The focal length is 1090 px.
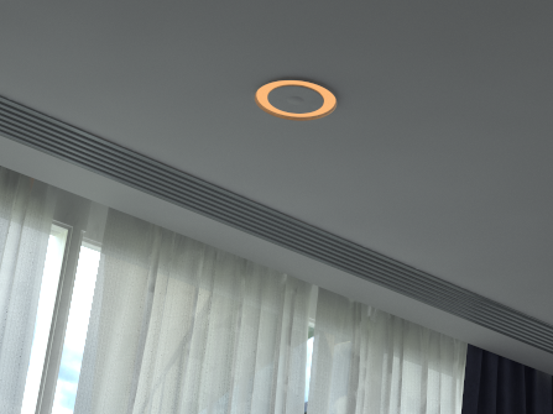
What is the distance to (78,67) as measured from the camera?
3.24 metres

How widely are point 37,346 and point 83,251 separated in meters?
0.48

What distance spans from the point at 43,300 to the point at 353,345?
1459mm

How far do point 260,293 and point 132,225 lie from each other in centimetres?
66

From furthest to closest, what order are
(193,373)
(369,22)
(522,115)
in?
(193,373)
(522,115)
(369,22)

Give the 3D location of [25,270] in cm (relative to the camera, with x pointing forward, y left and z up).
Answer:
(404, 94, -24)

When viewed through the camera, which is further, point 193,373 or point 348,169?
point 193,373

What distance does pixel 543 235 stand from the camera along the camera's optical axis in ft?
13.4

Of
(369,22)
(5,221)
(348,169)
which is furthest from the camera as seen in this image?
(5,221)

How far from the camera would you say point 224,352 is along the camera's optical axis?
4.46 m

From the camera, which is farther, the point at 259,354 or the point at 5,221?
the point at 259,354

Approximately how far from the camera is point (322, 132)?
137 inches

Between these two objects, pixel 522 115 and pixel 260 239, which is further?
pixel 260 239

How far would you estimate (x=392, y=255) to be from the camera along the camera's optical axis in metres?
4.41

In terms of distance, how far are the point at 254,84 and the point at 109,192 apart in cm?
106

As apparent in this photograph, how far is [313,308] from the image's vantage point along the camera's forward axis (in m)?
5.12

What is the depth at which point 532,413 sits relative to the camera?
5.62m

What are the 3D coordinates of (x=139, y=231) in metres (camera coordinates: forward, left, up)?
(4.37, 0.55, -0.10)

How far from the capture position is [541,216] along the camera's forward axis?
3934 millimetres

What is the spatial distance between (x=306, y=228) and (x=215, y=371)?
0.72 meters

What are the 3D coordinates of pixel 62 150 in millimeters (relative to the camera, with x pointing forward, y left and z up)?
(3782, 749, 199)

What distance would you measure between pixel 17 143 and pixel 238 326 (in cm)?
127

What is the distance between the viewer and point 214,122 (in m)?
3.49
